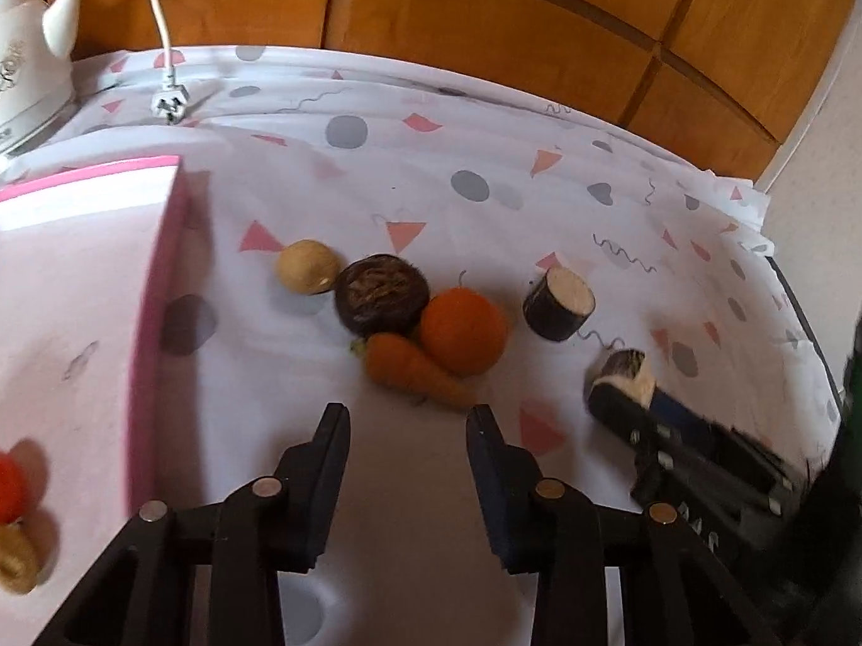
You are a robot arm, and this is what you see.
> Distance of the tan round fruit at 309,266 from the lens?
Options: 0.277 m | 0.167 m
0.167 m
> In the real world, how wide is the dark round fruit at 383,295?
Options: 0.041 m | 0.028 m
0.041 m
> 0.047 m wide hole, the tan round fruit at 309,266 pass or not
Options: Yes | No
Yes
